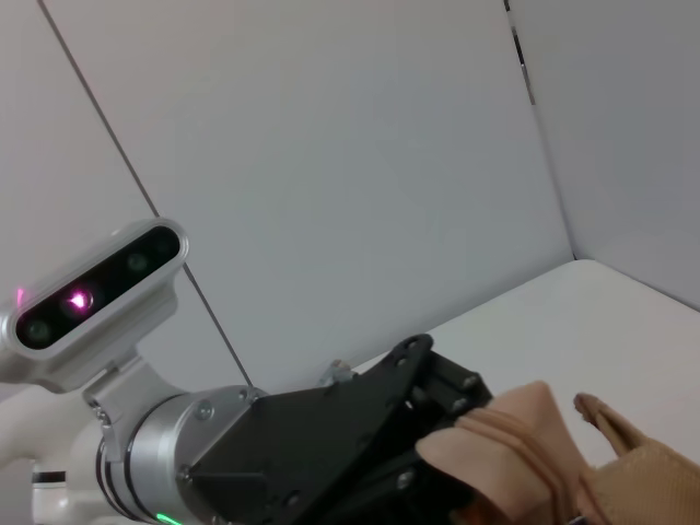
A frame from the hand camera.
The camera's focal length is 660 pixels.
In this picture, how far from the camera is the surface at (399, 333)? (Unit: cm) The surface at (399, 333) sits about 76cm away.
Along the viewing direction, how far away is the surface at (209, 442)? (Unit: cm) The surface at (209, 442) sits about 25cm away.
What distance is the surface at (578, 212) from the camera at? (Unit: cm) Roughly 75cm from the viewpoint.
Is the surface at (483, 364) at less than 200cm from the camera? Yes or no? yes
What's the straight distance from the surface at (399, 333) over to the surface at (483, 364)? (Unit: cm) ~14cm
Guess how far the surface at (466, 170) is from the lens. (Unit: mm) Its depth is about 713mm.
